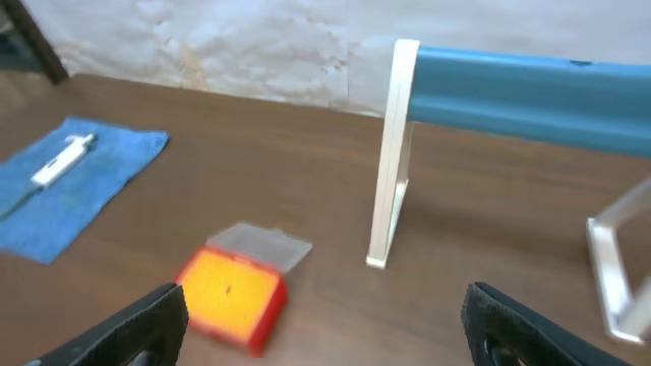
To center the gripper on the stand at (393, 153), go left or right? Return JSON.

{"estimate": "right"}

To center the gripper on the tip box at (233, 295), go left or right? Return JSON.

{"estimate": "left"}

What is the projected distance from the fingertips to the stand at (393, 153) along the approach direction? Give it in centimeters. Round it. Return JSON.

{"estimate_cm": 25}

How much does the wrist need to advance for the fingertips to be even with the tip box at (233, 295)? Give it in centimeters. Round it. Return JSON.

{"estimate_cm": 20}

